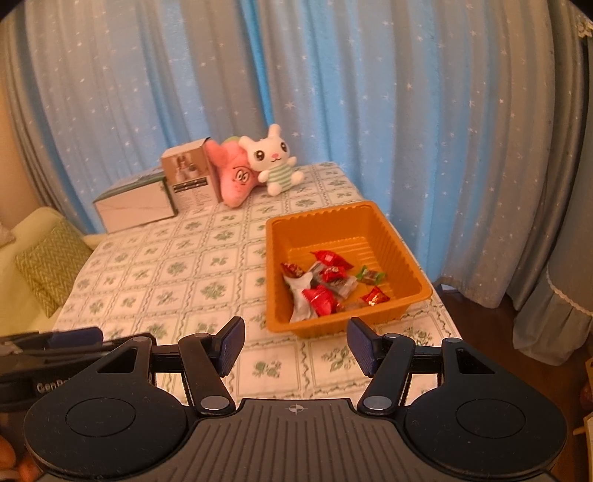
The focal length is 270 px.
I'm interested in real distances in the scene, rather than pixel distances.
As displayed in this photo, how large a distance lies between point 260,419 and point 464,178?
115.4 cm

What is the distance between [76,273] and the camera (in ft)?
3.634

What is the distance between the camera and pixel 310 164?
0.916 meters

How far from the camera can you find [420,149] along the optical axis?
83.4cm

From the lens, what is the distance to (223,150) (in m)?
0.728

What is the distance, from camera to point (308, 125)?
84.6 cm

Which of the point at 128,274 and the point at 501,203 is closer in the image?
the point at 128,274

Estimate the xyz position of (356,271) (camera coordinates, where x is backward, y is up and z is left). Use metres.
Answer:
(-0.472, -0.026, -0.106)

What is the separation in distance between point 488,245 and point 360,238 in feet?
2.833

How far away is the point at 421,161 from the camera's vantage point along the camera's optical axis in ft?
2.823

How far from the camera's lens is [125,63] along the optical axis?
744mm

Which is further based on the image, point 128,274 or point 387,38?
point 387,38

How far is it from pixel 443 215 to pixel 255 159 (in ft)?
2.612

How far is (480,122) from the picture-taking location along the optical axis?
752mm

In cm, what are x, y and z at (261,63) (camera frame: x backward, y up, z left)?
(-73.1, 62.0, 10.7)

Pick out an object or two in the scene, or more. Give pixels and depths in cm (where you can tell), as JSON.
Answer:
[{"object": "sweets", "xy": [326, 287]}, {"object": "orange tray", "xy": [407, 256], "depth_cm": 38.6}]

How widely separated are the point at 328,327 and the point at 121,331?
1.275 ft

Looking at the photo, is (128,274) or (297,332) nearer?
(297,332)
